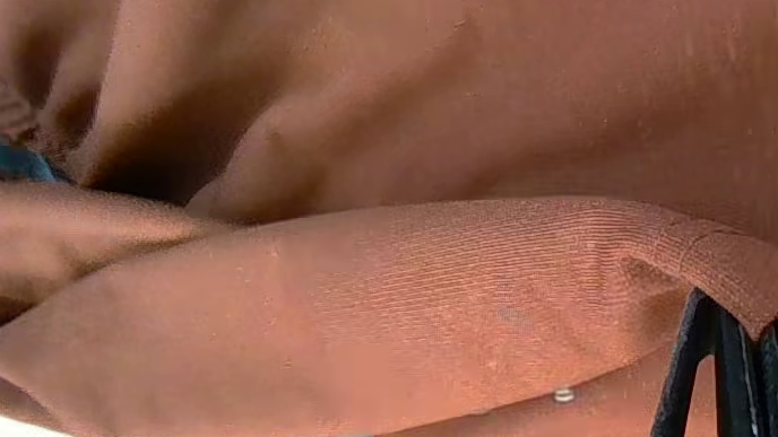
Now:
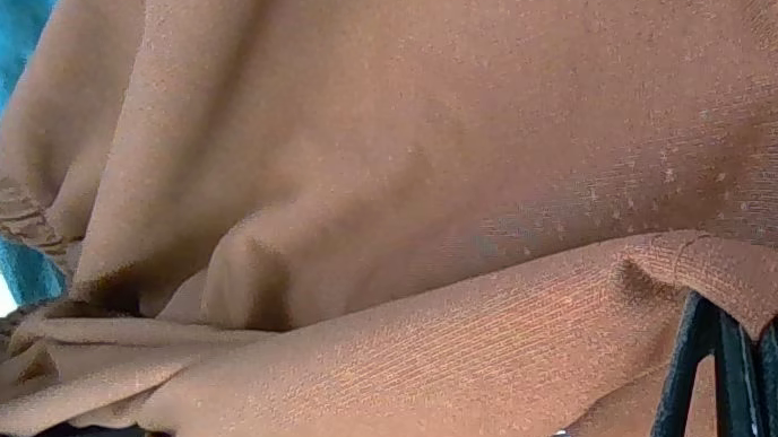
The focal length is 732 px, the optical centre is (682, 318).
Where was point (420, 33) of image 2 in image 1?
out of view
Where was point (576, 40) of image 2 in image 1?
out of view
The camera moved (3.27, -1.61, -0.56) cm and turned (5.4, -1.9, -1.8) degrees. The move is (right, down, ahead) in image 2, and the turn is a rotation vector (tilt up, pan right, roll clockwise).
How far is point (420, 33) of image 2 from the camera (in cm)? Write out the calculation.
Match in image 1: out of view, so can't triangulate
Depth ≈ 19.3 cm
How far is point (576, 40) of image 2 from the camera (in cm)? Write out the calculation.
Match in image 1: out of view, so can't triangulate
Depth ≈ 17.2 cm
